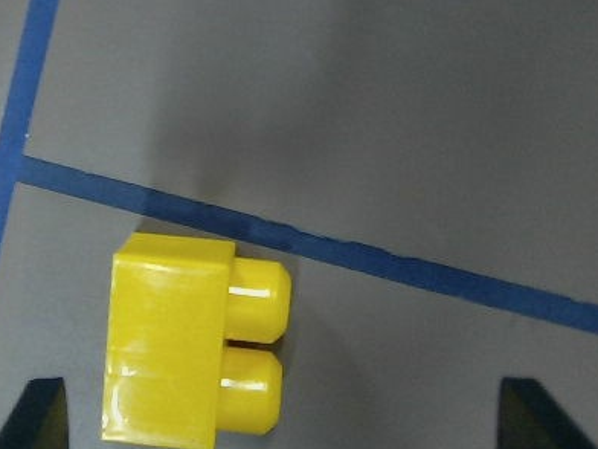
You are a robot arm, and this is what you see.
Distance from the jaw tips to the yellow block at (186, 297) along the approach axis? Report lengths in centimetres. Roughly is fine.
6 cm
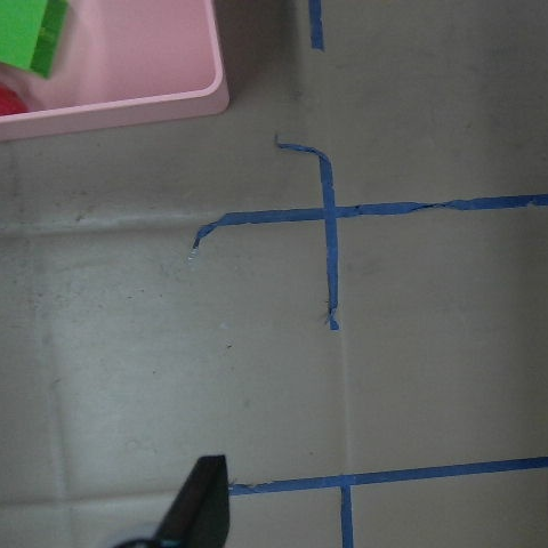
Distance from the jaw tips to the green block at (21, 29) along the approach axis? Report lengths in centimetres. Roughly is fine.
25 cm
